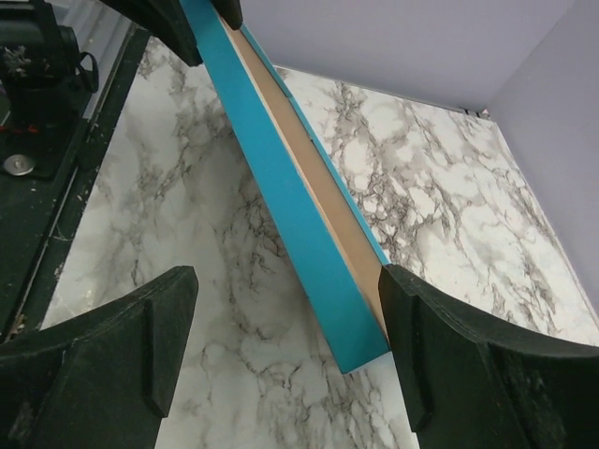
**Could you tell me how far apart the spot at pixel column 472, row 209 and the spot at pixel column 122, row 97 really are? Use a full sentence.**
The vector from the spot at pixel column 472, row 209 to the spot at pixel column 122, row 97 has a length of 56.4 centimeters.

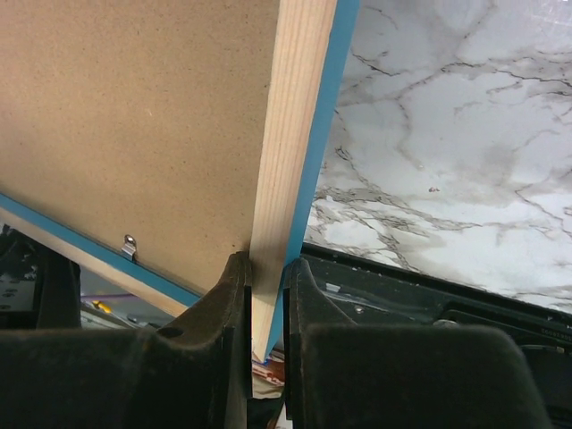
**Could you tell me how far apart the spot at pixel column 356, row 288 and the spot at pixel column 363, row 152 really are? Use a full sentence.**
The vector from the spot at pixel column 356, row 288 to the spot at pixel column 363, row 152 has a length of 19.1 centimeters.

